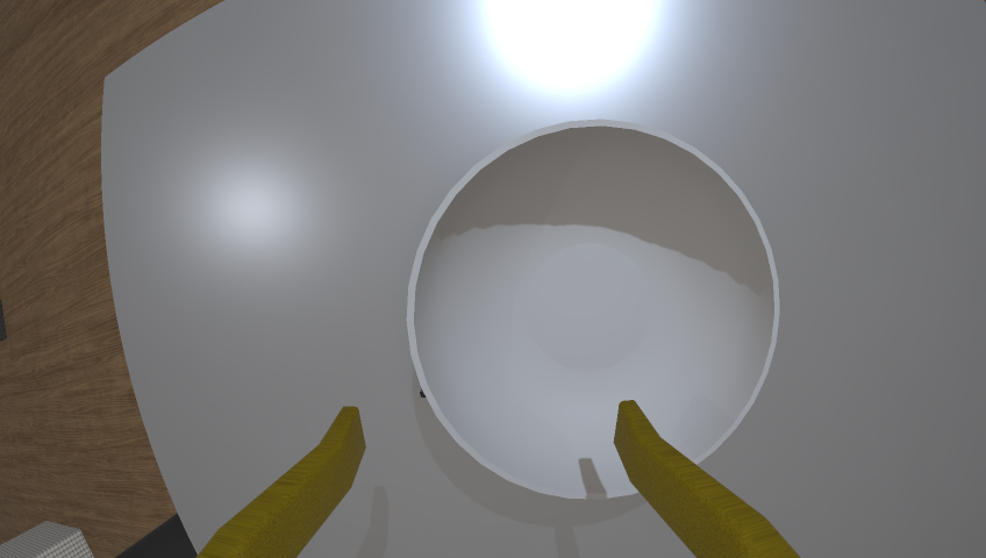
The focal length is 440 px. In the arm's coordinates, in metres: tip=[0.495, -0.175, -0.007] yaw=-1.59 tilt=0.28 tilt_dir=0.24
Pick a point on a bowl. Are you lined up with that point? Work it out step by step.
Bowl: at (591, 303)
Where the gripper would land: (497, 386)
Error right in the image ≈ 0.047 m
Error up in the image ≈ 0.038 m
Image right, in the arm's axes = (cos(yaw), sin(yaw)) = (cos(-1.59), sin(-1.59)) = (-0.019, -1.000)
Image up, in the arm's axes = (-sin(yaw), cos(yaw)) = (1.000, -0.019)
Move = error right × image right + error up × image up = 0.047 × (-0.019, -1.000) + 0.038 × (1.000, -0.019) = (0.037, -0.048) m
Target = tip + move = (0.495, -0.175) + (0.037, -0.048) = (0.532, -0.223) m
Distance to move = √(0.037² + (-0.048)²) = 0.061 m
Lined up (within 0.02 m)? 0.061 ≥ 0.02, so no
